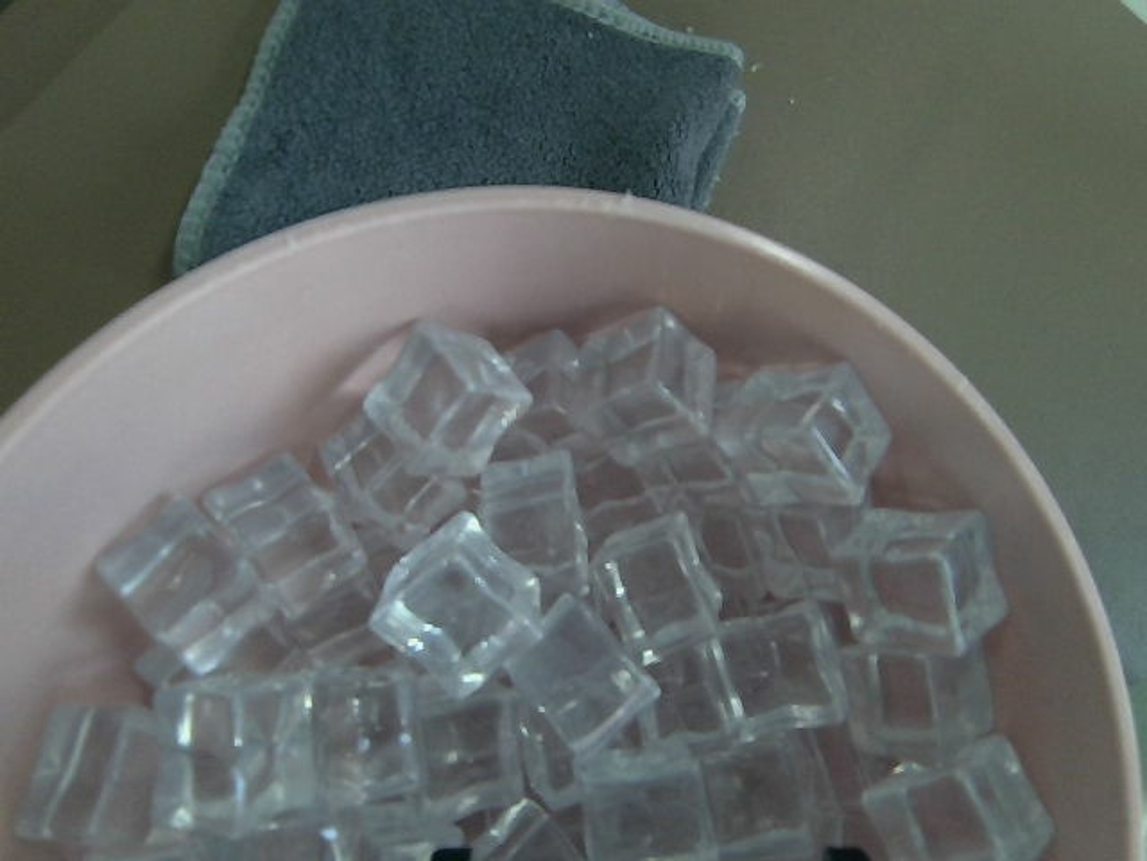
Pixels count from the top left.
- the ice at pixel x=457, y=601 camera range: 16.7 centimetres
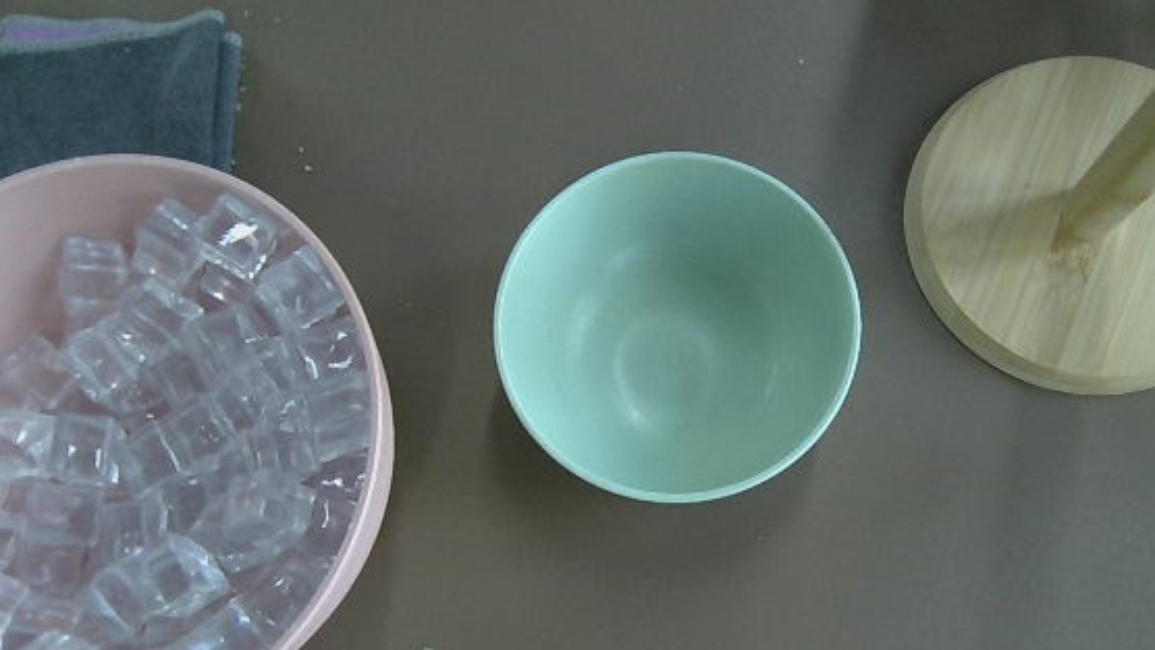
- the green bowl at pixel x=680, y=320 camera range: 39.7 centimetres
